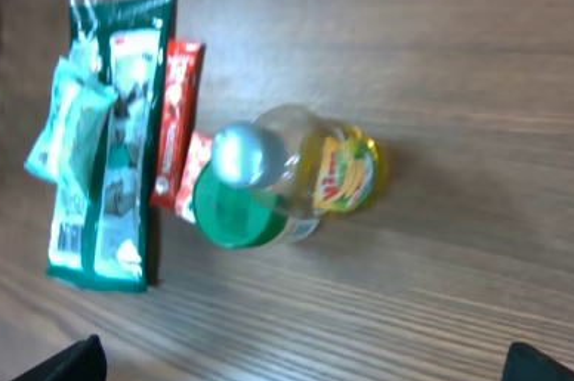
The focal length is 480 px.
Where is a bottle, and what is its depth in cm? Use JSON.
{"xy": [305, 161], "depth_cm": 24.9}
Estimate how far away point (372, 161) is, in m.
0.33
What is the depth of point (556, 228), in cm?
30.5
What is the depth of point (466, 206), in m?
0.33
